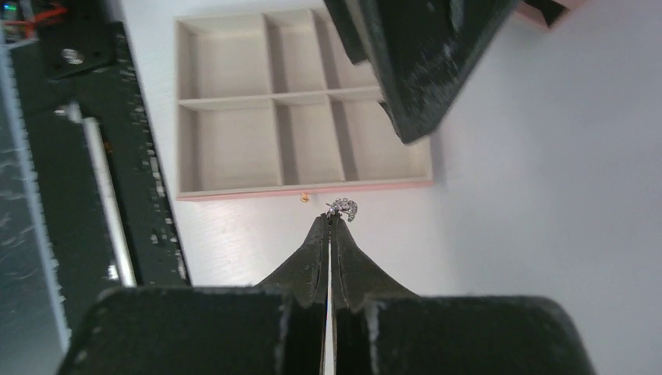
How much farther from the viewer is the point at 104,54 than the point at 399,112 (centimeters)?
Answer: Roughly 22.2 centimeters
If you measured straight from the point at 250,173 to the point at 344,247 with a ruler, what would you get (centimeters)?
Answer: Roughly 22.1 centimeters
Please give distance of the point at 457,83 from the point at 205,177. (Unit: centimeters)
Answer: Roughly 26.5 centimeters
